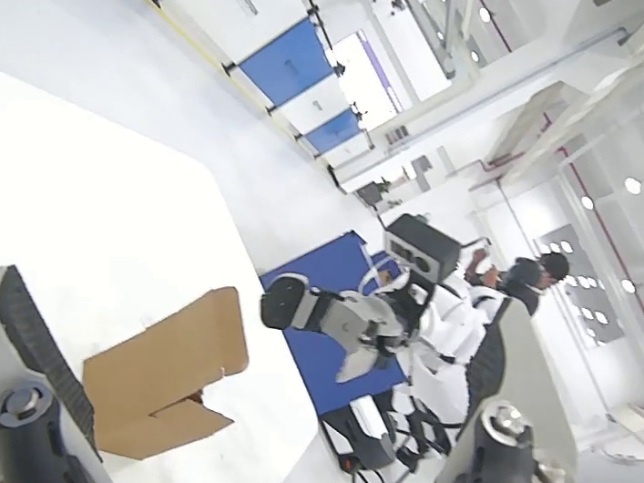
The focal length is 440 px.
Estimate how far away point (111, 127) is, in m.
0.642
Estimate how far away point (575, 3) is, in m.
4.750
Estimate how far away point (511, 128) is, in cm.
705.4
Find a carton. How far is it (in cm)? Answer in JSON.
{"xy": [166, 372], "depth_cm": 35.4}
